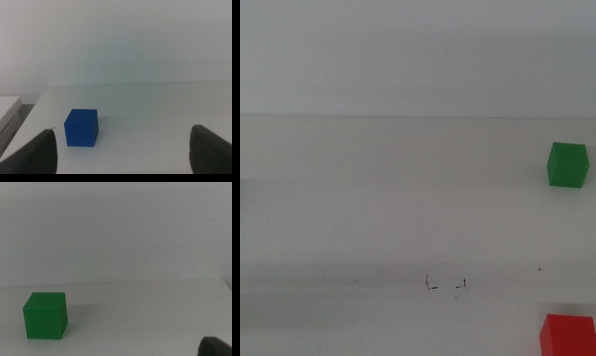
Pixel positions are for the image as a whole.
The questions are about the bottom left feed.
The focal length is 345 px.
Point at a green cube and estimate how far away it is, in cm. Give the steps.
Position in the image: (45, 315)
Edge pixels: (45, 292), (45, 339)
Size in the image = 339 − 292 = 47 px
Real size ≈ 6.7 cm
Distance from the camera = focal length × real size ÷ size in the image = 345 × 6.7 ÷ 47 = 49.2 cm
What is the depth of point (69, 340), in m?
0.493
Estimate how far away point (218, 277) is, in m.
0.640
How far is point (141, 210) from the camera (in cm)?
60.1
